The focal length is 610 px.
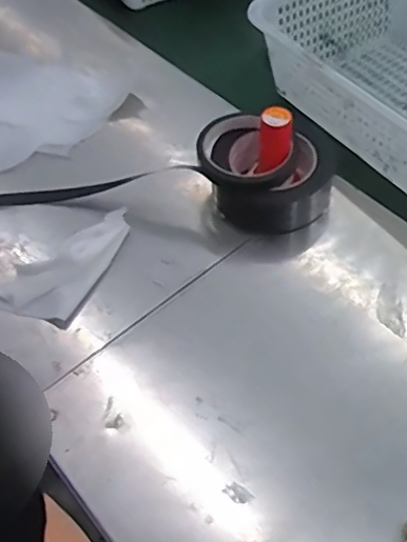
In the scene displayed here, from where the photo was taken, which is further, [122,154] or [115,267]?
[122,154]

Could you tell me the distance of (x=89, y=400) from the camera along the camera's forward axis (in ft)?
1.706

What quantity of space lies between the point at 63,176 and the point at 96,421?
1.005 ft

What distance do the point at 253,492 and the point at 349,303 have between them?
19.2 cm

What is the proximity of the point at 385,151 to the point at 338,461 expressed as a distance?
1.127 feet

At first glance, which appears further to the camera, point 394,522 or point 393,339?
point 393,339

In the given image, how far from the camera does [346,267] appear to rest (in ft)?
1.907

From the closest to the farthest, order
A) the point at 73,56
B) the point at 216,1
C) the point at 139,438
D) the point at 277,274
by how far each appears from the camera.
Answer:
the point at 139,438, the point at 277,274, the point at 73,56, the point at 216,1

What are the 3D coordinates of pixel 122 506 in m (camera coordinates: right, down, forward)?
(-0.062, 0.181, 0.467)

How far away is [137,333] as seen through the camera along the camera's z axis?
0.556m

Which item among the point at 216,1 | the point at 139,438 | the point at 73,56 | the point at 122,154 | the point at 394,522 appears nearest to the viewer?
the point at 394,522

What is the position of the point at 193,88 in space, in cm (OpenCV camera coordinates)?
(-1.2, -22.7, 75.2)

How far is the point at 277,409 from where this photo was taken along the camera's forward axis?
50.2 centimetres

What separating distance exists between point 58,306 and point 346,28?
553 mm

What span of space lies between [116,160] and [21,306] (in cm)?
22.5

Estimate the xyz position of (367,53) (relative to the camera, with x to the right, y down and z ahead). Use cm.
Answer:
(23.3, -31.0, 85.7)

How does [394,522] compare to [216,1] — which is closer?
[394,522]

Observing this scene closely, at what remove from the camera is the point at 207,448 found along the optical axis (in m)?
0.486

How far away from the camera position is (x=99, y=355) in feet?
1.783

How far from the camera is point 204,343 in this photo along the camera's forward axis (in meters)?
0.545

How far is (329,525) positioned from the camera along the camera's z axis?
1.483 feet

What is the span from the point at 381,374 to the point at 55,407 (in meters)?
0.276

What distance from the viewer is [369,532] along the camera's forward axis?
17.59 inches
